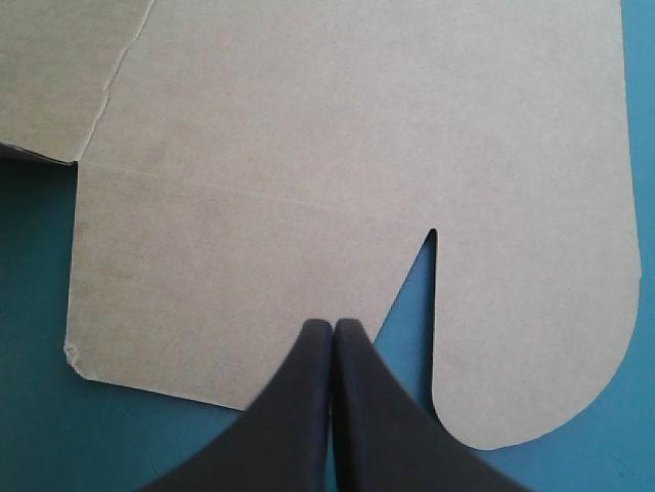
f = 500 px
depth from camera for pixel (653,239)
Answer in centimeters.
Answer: around 24.0 centimeters
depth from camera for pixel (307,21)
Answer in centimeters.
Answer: around 28.9 centimeters
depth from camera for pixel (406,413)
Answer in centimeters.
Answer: around 8.0 centimeters
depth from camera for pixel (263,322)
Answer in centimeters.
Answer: around 22.1 centimeters
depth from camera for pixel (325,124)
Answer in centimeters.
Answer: around 26.1 centimeters
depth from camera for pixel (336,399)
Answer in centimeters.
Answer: around 9.8 centimeters
